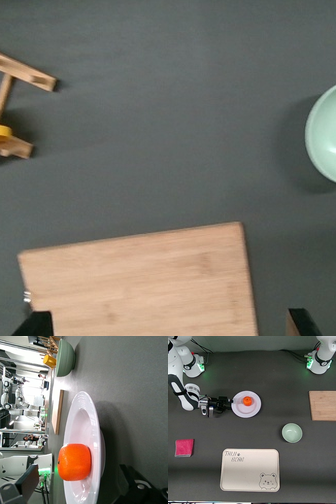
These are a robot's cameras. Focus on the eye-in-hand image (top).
Q1. Please tell me the depth of the point at <86, 167> as seen from the camera. I need it in millimeters. Use a full sentence.
A1. The camera is separated from the point at <86, 167> by 582 millimetres.

Q2. Camera distance of the board at <142, 304>? I need it in millimeters. Use a full sentence.
A2. From where the picture was taken, the board at <142, 304> is about 591 millimetres away.

Q3. Tell me the distance from the viewpoint to the point at <330, 305>. I need it in millimeters. Use a full sentence.
A3. The point at <330, 305> appears at a camera distance of 569 millimetres.

Q4. how far is the board at <142, 304> from the point at <44, 284> in real life
I need it in millimeters. Use a full sentence.
A4. The straight-line distance between the point at <44, 284> and the board at <142, 304> is 151 millimetres.

